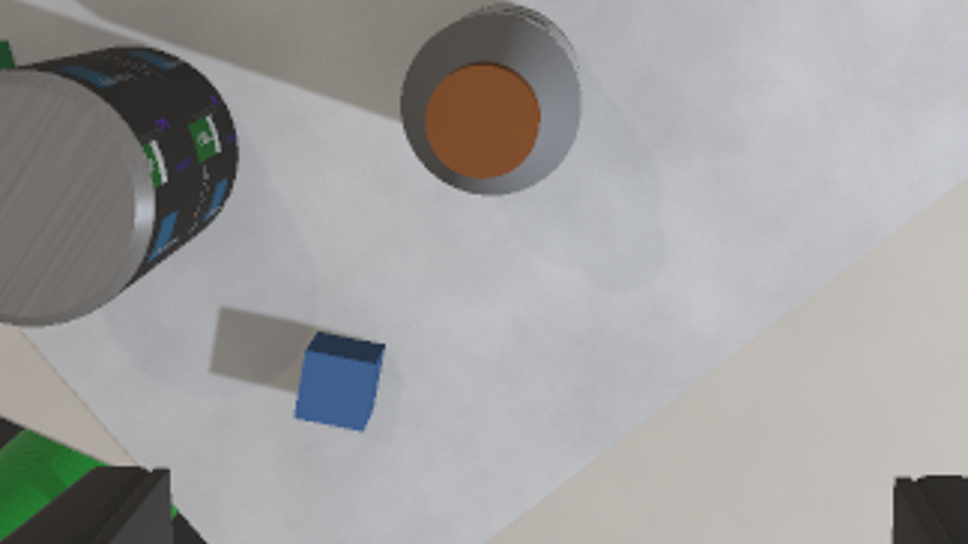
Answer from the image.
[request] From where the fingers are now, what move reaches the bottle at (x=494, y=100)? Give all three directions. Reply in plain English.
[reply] It's 19 millimetres to the left, 18 millimetres up and 230 millimetres forward.
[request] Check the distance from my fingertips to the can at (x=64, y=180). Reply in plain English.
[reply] About 282 millimetres straight-line.
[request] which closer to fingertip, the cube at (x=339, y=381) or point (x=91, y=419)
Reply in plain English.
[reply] That would be the cube at (x=339, y=381).
